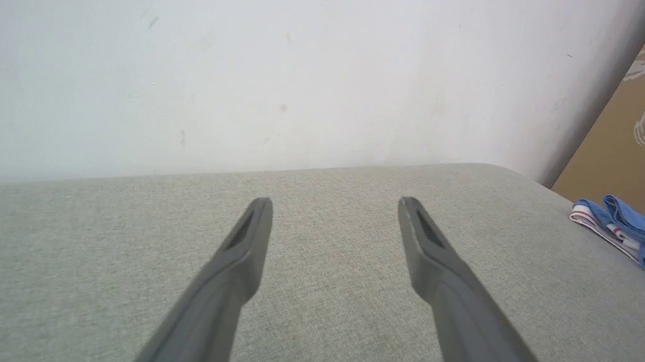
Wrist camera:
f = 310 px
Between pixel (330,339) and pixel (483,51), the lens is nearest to pixel (330,339).
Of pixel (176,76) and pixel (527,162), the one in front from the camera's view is pixel (176,76).
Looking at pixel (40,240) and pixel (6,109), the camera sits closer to pixel (40,240).
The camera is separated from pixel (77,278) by 0.19 metres.
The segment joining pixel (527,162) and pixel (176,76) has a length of 0.90 metres.
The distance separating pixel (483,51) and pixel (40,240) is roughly 0.64 metres.
